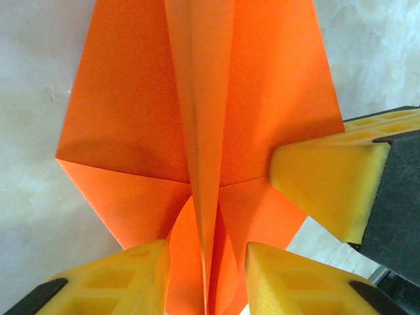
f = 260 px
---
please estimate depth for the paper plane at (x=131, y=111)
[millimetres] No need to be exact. 86 millimeters
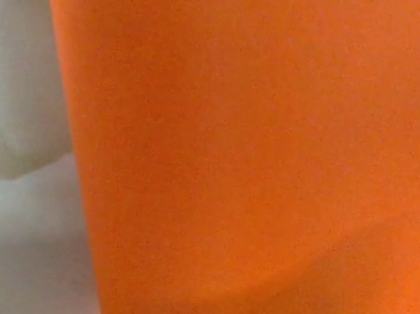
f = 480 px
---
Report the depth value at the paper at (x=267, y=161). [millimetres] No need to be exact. 78 millimeters
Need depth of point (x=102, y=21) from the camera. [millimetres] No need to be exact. 63 millimeters
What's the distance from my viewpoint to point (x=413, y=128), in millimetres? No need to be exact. 90 millimeters
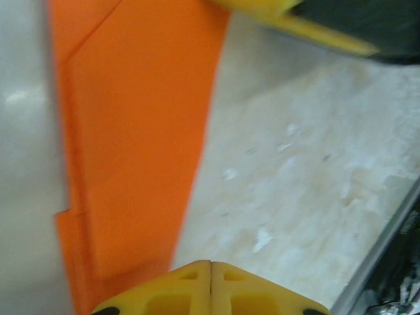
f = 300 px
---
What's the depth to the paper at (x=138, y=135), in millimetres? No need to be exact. 94 millimeters
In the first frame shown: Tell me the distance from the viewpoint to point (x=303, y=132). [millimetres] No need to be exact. 106 millimeters
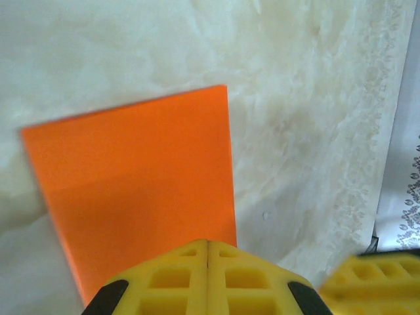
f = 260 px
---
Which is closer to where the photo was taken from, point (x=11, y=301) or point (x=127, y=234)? Point (x=11, y=301)
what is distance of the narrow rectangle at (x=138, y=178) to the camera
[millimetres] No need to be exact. 114 millimeters
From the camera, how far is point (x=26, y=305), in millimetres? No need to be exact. 92 millimeters
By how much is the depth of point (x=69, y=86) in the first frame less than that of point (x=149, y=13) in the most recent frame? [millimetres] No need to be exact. 26 millimeters
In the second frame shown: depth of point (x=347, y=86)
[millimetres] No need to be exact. 81 millimeters
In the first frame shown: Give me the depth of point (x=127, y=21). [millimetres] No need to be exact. 80 millimeters
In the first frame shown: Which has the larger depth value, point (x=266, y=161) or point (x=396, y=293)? Point (x=396, y=293)
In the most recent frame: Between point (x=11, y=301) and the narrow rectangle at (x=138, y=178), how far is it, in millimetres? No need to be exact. 61 millimeters
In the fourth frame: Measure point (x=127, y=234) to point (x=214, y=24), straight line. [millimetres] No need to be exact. 110 millimeters
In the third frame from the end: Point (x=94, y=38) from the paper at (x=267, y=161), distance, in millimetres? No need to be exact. 32 millimeters
